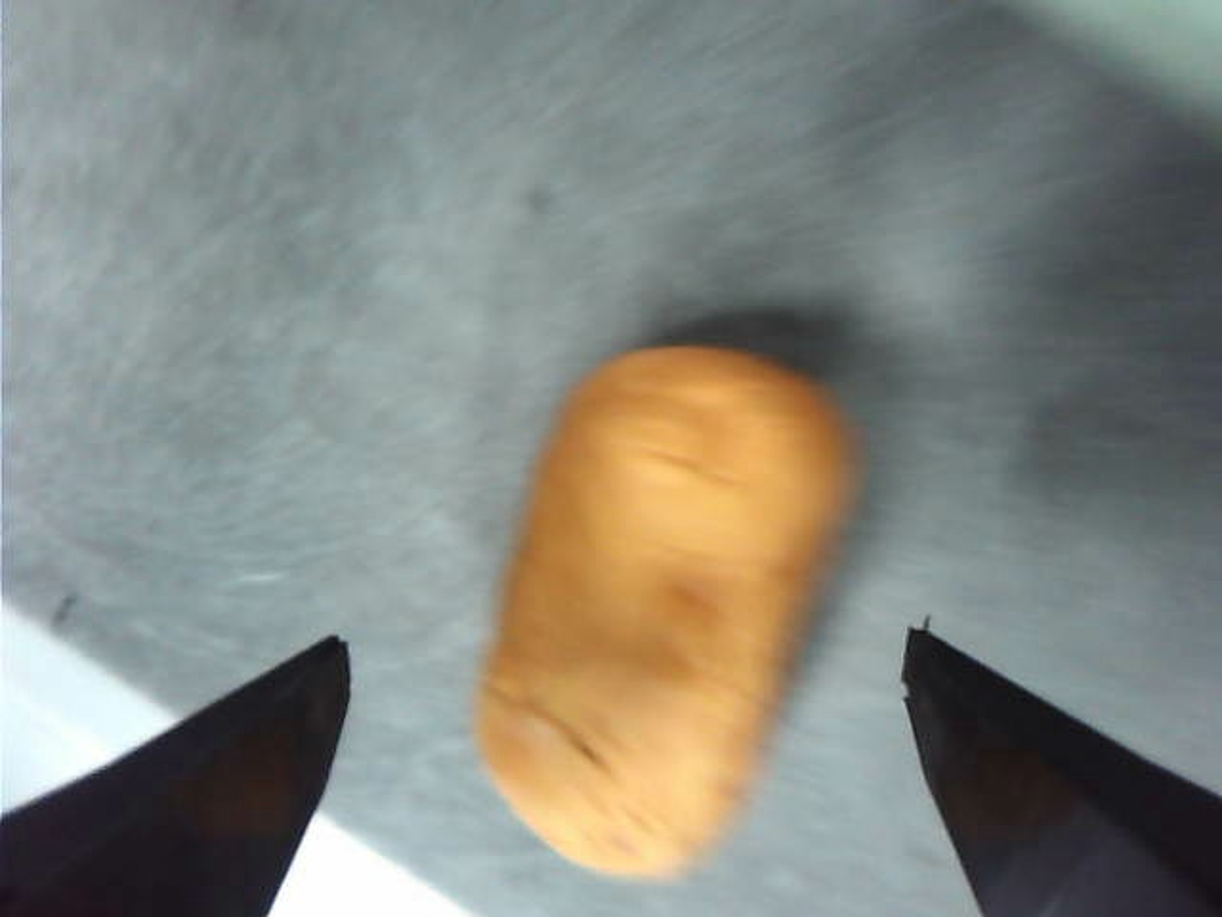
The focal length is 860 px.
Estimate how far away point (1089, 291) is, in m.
0.15
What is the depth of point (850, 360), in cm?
15.5
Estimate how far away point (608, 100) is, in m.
0.15
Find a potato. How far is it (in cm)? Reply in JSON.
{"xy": [690, 501], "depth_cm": 11.8}
